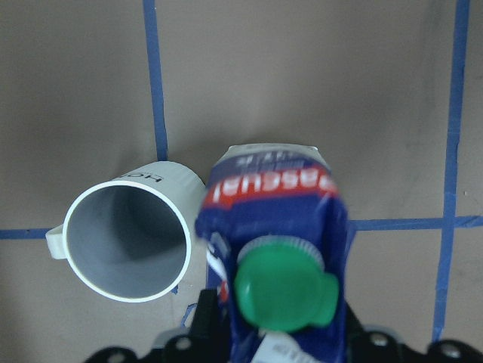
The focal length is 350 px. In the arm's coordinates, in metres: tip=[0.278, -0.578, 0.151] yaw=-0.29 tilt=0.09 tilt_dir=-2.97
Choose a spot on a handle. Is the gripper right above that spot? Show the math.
Handle: at (54, 234)
Where the gripper would land: (268, 308)
Error right in the image ≈ -0.148 m
Error up in the image ≈ 0.013 m
Image right, in the arm's axes = (cos(yaw), sin(yaw)) = (cos(-0.29), sin(-0.29)) = (0.958, -0.286)
Image up, in the arm's axes = (-sin(yaw), cos(yaw)) = (0.286, 0.958)
Move = error right × image right + error up × image up = -0.148 × (0.958, -0.286) + 0.013 × (0.286, 0.958) = (-0.138, 0.055) m
Goal = tip + move = (0.278, -0.578) + (-0.138, 0.055) = (0.140, -0.523) m
Length of the move = √((-0.138)² + 0.055²) = 0.149 m
Lined up (within 0.02 m)? 0.149 ≥ 0.02, so no
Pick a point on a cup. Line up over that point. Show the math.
Cup: at (124, 236)
Where the gripper would land: (268, 308)
Error right in the image ≈ -0.123 m
Error up in the image ≈ -0.005 m, ignoring height (the point only appears above the landing spot because of the viewpoint)
Image right, in the arm's axes = (cos(yaw), sin(yaw)) = (cos(-0.29), sin(-0.29)) = (0.958, -0.286)
Image up, in the arm's axes = (-sin(yaw), cos(yaw)) = (0.286, 0.958)
Move = error right × image right + error up × image up = -0.123 × (0.958, -0.286) + (-0.005) × (0.286, 0.958) = (-0.119, 0.030) m
Goal = tip + move = (0.278, -0.578) + (-0.119, 0.030) = (0.159, -0.548) m
Length of the move = √((-0.119)² + 0.030²) = 0.123 m
Lined up before moving (within 0.02 m)? 0.123 ≥ 0.02, so no
